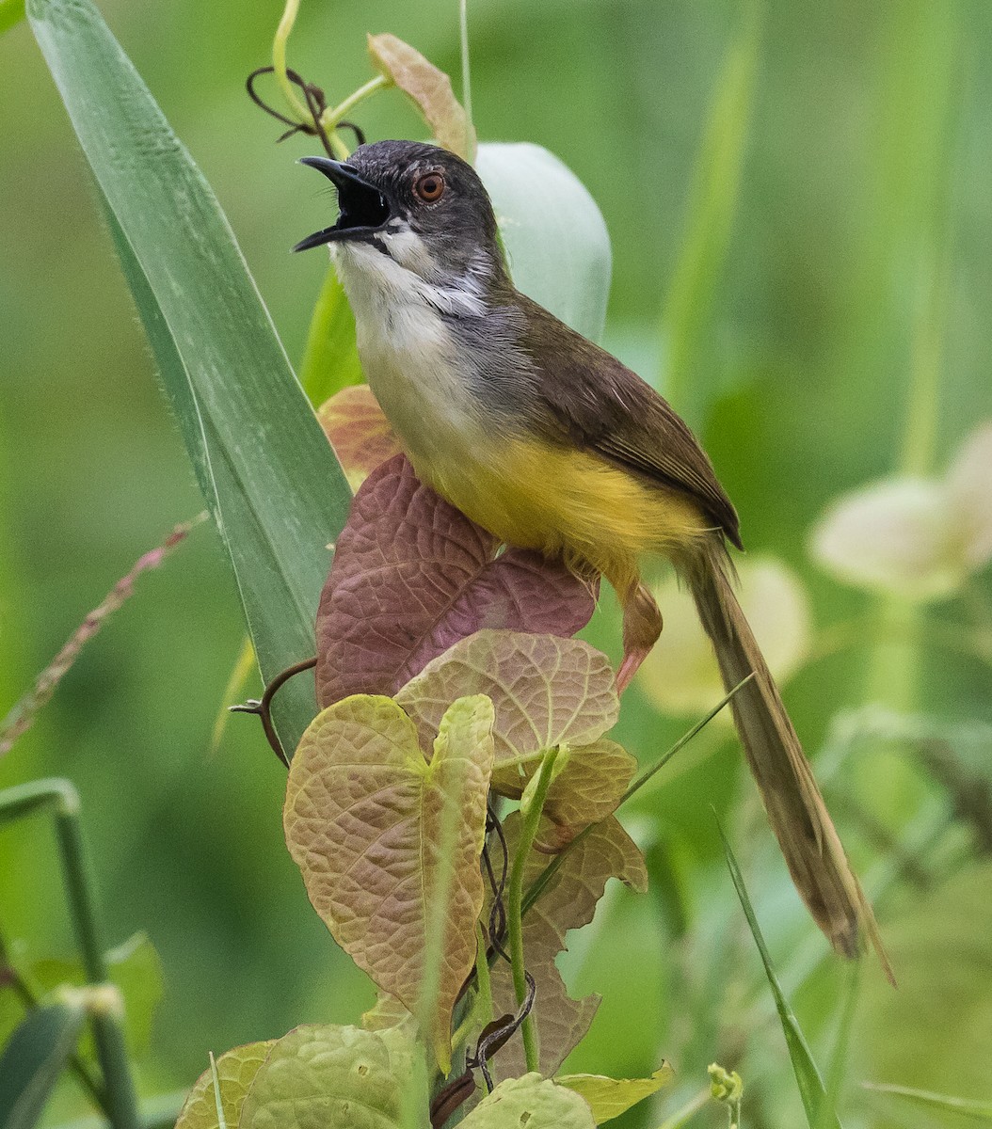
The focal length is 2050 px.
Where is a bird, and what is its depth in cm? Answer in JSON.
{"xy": [559, 456], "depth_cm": 28.7}
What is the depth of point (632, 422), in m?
0.291
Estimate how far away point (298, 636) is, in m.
0.229
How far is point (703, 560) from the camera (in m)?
0.316
